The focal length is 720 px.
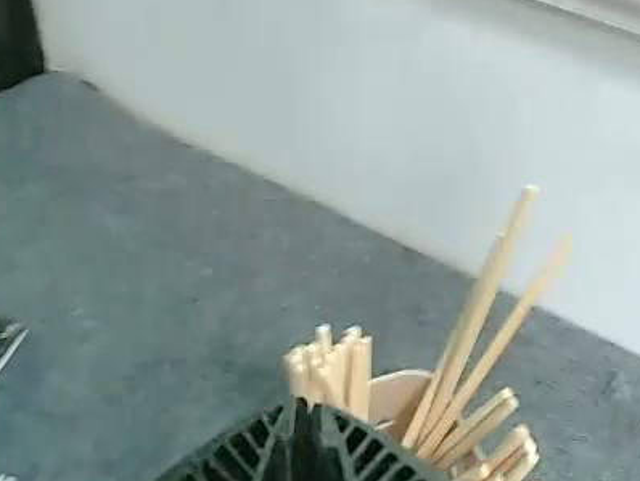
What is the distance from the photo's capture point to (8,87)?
0.811 meters

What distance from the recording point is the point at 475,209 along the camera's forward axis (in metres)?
0.575

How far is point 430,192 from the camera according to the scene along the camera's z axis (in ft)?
1.951

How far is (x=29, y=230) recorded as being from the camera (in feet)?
2.057

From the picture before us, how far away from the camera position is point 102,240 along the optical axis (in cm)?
62.3

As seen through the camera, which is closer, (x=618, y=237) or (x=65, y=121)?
(x=618, y=237)

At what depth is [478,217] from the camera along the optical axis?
0.577 metres

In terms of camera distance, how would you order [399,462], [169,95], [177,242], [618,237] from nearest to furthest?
[399,462]
[618,237]
[177,242]
[169,95]

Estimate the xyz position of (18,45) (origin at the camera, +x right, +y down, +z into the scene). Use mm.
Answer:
(-316, -204, 797)

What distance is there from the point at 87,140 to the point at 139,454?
373mm

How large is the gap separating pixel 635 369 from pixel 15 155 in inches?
22.85

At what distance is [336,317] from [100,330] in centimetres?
17.7

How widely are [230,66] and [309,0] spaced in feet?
0.391

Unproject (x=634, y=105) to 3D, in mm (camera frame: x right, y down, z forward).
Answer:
(199, -85, 455)

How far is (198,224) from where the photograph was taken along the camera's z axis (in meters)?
0.645

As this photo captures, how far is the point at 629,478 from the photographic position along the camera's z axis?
0.467 meters

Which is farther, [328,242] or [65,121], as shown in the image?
[65,121]

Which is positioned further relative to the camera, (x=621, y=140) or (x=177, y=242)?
(x=177, y=242)

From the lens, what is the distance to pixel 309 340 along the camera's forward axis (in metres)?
0.549

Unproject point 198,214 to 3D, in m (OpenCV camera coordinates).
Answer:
(-0.108, -0.023, 0.656)

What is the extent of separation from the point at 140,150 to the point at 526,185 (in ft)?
1.257

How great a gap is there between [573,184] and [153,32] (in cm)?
41.0

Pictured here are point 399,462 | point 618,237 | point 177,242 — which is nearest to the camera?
point 399,462
